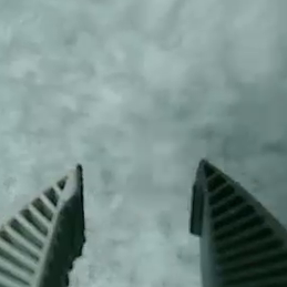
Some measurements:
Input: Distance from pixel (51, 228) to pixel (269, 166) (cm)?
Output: about 10.2 cm
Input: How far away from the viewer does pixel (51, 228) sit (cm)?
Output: about 10.3 cm
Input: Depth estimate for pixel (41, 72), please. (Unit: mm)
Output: about 198 mm
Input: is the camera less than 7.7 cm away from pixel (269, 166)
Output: no
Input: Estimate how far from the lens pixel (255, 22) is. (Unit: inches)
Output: about 7.2 in
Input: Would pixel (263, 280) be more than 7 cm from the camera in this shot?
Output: yes
